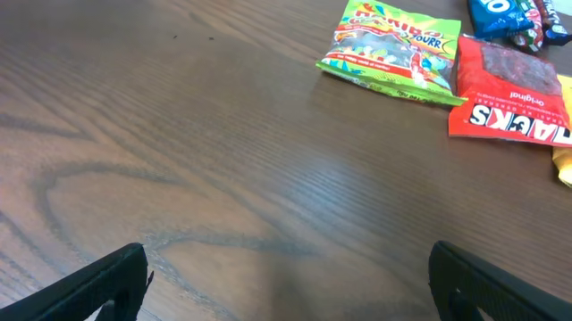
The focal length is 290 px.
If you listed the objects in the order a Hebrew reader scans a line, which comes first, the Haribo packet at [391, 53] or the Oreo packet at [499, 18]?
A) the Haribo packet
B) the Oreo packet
B
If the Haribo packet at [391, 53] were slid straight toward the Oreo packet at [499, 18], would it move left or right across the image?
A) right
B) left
A
